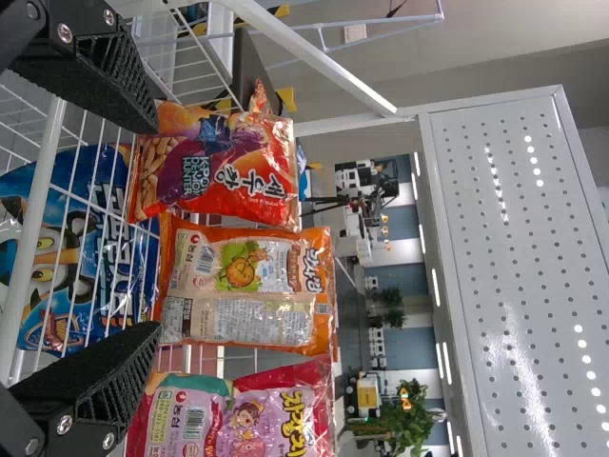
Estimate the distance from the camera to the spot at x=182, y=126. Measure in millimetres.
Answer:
It's about 439 mm away.
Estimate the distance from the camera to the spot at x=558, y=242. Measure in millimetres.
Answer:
It's about 435 mm away.
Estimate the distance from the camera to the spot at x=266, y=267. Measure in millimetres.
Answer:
It's about 442 mm away.
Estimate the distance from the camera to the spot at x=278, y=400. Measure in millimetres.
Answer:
It's about 398 mm away.
